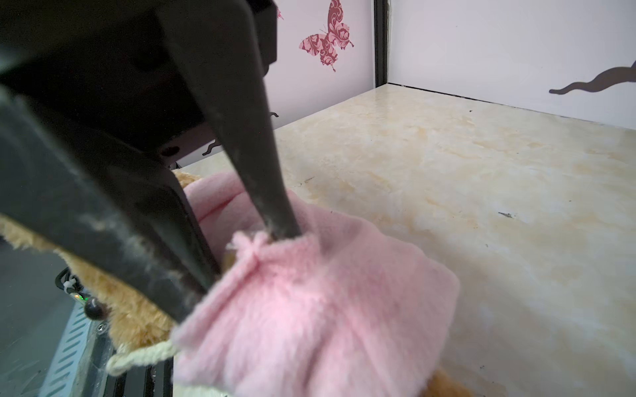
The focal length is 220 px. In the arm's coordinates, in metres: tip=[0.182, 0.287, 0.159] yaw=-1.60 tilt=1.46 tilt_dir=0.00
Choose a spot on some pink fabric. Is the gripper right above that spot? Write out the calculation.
Pink fabric: pixel (325, 316)
Spot straight below the gripper: (306, 315)
Error right in the image ≈ 0.013 m
Error up in the image ≈ -0.022 m
Image right, in the arm's axes = (cos(yaw), sin(yaw)) = (cos(-1.60), sin(-1.60)) = (-0.029, -1.000)
Image up, in the arm's axes = (-sin(yaw), cos(yaw)) = (1.000, -0.029)
Move = error right · image right + error up · image up = 0.013 · (-0.029, -1.000) + (-0.022) · (1.000, -0.029) = (-0.022, -0.012) m
New position = tip + move = (0.182, 0.287) + (-0.022, -0.012) = (0.160, 0.275) m
Distance to move = √((-0.022)² + (-0.012)²) = 0.025 m
Lined up (within 0.02 m)? 0.025 ≥ 0.02, so no
